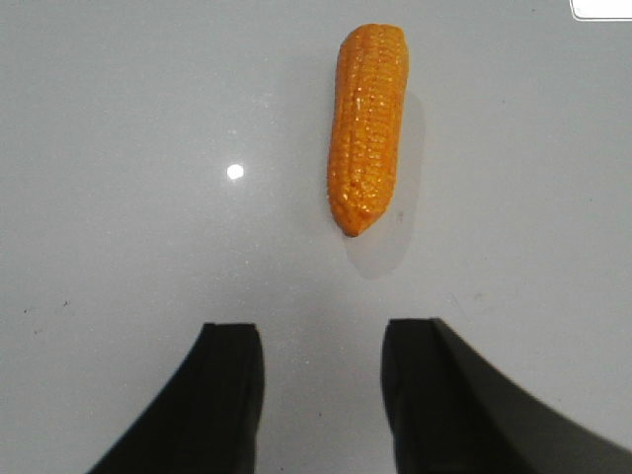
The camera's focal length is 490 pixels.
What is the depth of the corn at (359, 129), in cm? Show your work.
Physical size ≈ 3.8 cm
Opposite edges: (332, 126), (398, 134)
Apparent size = sqrt((398 - 332)^2 + (134 - 126)^2) = 66 px
Distance = focal length * physical size / apparent size = 490 * 3.8 / 66 = 28.2 cm
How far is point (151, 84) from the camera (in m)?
0.344
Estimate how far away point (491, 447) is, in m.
0.074
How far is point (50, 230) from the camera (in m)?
0.299
